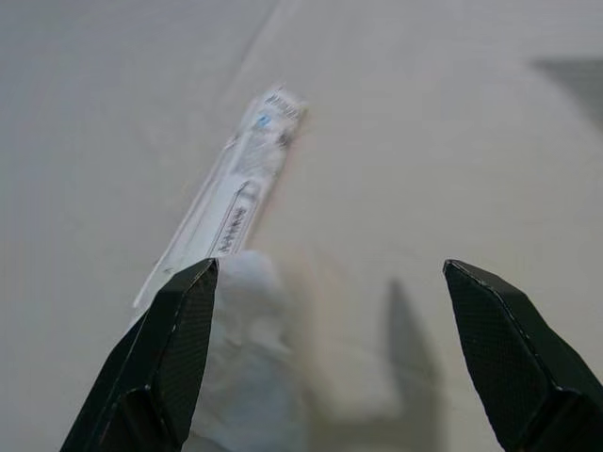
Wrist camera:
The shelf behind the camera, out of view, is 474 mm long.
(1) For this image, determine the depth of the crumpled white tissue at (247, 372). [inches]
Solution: The estimated depth of the crumpled white tissue at (247, 372) from the camera is 5.8 in.
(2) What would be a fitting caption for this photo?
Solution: A robot gripper hovers over a pale surface with a slim printed packet and a crumpled white item.
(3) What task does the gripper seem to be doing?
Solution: Picking up small items
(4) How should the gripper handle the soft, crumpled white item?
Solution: Pinch it gently and lift slowly, so that it doesn't tear or slip.
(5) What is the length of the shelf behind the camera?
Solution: 474 mm
